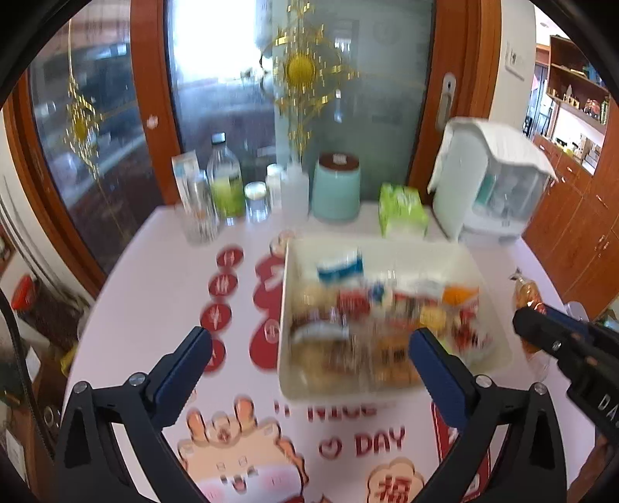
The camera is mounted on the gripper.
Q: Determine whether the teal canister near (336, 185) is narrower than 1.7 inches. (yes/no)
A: No.
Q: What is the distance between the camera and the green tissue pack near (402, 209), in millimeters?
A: About 459 millimeters.
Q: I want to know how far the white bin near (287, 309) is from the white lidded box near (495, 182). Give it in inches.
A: About 19.8 inches.
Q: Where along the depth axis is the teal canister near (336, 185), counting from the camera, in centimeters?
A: About 46.5 centimeters.
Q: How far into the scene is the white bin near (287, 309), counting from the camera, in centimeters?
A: About 29.7 centimeters.
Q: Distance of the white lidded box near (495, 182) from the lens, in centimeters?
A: About 37.9 centimeters.
